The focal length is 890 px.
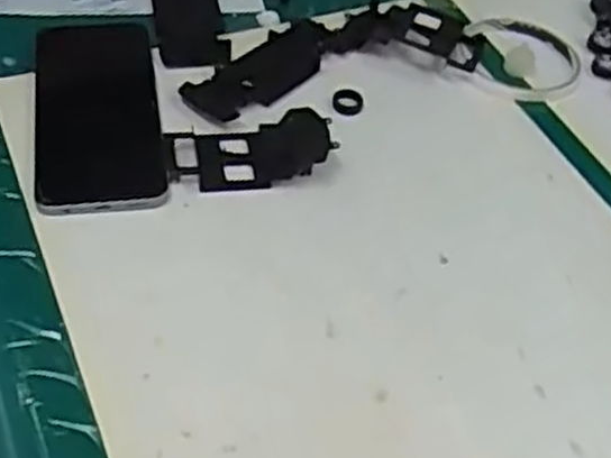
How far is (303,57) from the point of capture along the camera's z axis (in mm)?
581

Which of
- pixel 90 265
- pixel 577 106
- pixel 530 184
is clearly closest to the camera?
pixel 90 265

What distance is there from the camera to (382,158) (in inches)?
20.84

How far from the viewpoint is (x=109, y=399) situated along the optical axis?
40.7 centimetres

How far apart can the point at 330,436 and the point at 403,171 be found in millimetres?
178

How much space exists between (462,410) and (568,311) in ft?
0.295

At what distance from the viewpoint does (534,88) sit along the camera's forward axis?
1.957 feet

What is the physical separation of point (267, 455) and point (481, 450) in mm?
99

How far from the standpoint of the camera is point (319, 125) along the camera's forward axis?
1.724 feet

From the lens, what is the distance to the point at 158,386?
42.0 cm

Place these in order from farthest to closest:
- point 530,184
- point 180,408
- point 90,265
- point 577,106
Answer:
point 577,106 > point 530,184 > point 90,265 > point 180,408

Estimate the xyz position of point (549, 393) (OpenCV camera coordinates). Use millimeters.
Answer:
(118, 80, 445)

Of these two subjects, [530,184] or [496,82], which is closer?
[530,184]

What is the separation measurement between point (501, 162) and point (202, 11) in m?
0.232

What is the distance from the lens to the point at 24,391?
1.332 ft

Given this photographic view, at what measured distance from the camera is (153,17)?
2.001 feet

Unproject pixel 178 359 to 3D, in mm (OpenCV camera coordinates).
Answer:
(-62, 63, 428)

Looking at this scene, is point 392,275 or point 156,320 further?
point 392,275

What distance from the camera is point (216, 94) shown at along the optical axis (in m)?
0.553

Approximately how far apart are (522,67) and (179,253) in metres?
0.280

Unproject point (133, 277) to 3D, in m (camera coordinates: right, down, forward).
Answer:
(-0.089, 0.025, 0.454)

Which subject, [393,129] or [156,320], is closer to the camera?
[156,320]

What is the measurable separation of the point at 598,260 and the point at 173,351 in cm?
24.0
